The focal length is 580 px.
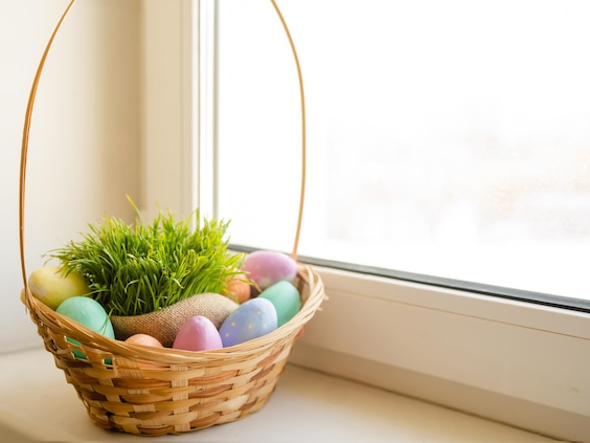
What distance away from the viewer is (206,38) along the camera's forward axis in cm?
87

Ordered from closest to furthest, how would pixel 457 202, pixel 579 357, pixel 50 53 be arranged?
pixel 579 357
pixel 457 202
pixel 50 53

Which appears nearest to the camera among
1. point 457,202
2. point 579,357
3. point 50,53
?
point 579,357

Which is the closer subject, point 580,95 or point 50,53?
point 580,95

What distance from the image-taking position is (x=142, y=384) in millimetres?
507

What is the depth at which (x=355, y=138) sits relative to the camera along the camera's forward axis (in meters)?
0.76

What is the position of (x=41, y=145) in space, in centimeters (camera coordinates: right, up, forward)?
(-35, 11, 79)

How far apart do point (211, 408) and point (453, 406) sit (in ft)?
0.93

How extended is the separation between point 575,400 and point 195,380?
1.20 ft

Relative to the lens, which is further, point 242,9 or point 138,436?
point 242,9

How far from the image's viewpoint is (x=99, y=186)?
0.87 meters

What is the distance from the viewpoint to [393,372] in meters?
0.70

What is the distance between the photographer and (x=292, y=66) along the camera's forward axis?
84 cm

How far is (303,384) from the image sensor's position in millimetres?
725

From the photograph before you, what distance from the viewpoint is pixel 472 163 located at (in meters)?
0.65

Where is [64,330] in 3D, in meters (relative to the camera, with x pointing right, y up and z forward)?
(-0.20, -0.09, 0.50)

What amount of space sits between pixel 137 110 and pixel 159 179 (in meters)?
0.12

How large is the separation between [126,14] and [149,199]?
0.29 meters

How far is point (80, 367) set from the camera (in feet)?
1.71

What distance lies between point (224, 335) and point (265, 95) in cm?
42

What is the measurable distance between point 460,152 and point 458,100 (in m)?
0.06

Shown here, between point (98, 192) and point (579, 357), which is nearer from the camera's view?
point (579, 357)

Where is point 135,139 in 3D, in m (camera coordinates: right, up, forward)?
(-0.25, 0.13, 0.91)
